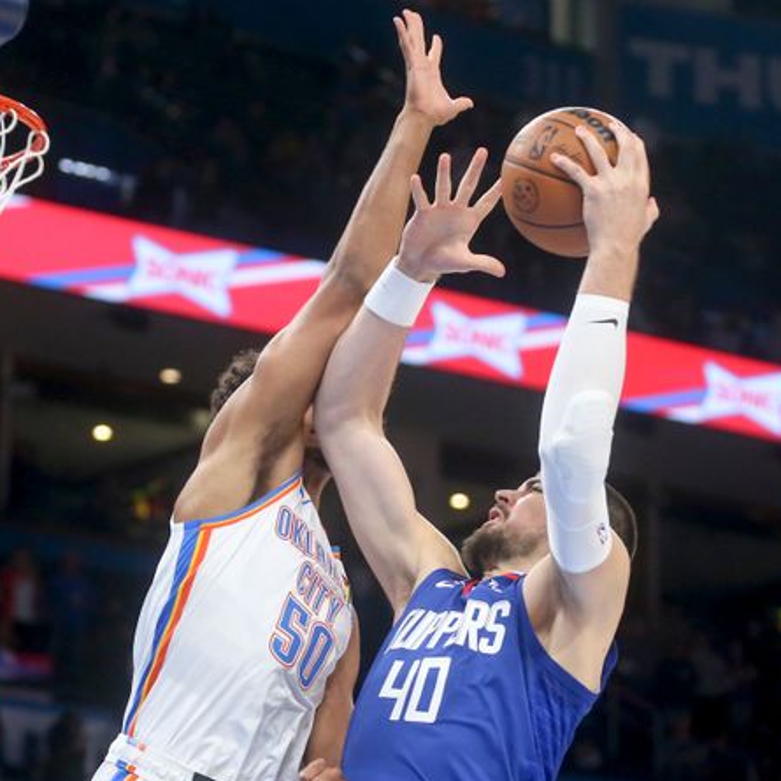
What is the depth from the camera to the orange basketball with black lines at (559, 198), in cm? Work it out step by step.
Edges: (564, 106), (564, 257)
Real size across the view ≈ 31.6 cm
Size in the image = 257 − 106 = 151 px
Focal length ≈ 2000 px
Depth = focal length × real size ÷ size in the image = 2000 × 31.6 ÷ 151 = 418.5 cm
